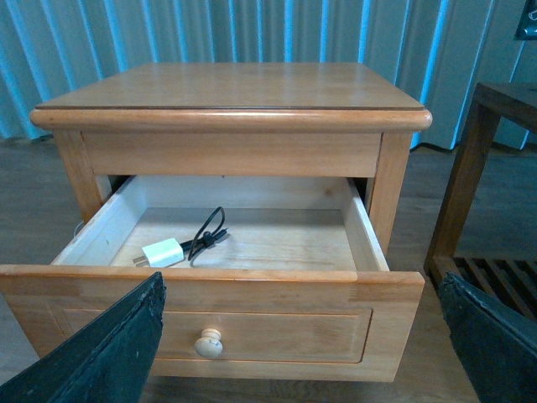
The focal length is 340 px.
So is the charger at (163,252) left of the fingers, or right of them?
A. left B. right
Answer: A.
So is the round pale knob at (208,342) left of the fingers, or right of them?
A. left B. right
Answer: A.
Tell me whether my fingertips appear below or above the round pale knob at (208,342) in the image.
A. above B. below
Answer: A.
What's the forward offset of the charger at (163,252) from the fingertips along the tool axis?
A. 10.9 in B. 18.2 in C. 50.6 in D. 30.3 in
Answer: A.
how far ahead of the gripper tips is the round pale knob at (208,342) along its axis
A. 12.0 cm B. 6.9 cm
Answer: A.
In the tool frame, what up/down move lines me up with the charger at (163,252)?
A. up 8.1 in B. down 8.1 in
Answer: B.
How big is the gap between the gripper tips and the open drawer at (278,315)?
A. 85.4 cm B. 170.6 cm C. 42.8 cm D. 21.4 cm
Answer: D.
